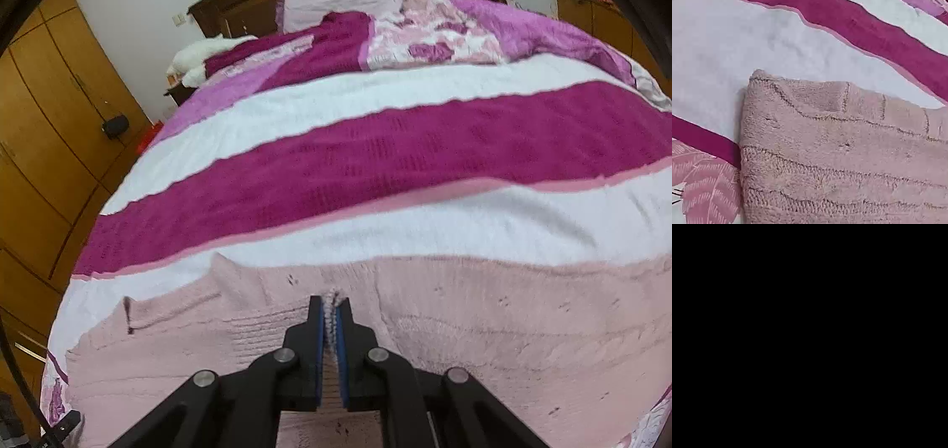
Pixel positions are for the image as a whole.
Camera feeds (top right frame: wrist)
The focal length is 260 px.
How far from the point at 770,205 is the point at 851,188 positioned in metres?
0.049

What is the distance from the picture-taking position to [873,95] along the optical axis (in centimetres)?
21.1

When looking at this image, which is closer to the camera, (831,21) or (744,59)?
(744,59)

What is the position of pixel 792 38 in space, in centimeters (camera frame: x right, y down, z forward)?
(-1.8, -7.4, 25.5)

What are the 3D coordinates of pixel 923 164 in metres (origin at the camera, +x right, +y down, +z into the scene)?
(0.086, 0.037, 0.183)

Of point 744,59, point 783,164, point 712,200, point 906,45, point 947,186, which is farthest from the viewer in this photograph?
point 906,45

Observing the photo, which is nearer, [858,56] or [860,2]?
[858,56]

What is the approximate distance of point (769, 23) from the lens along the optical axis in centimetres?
26.3

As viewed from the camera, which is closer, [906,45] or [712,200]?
[712,200]

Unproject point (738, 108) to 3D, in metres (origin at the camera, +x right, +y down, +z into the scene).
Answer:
(-0.046, -0.003, 0.167)

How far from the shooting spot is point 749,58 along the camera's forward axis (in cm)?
20.8

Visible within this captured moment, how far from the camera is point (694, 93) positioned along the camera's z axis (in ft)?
0.534

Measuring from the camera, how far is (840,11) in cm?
37.1

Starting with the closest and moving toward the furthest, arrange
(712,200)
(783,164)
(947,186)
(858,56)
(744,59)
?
1. (712,200)
2. (783,164)
3. (947,186)
4. (744,59)
5. (858,56)

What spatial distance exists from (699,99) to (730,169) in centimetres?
5.6

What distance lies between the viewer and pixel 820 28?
29.7 centimetres

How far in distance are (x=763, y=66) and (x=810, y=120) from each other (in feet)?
0.227

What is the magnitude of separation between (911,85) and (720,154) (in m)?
0.227

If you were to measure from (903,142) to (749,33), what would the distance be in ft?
0.547

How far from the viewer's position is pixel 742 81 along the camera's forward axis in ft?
0.611

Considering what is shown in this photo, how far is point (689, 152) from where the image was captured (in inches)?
5.20

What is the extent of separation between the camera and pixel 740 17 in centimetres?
25.6

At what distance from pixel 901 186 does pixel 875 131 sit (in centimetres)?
4.4
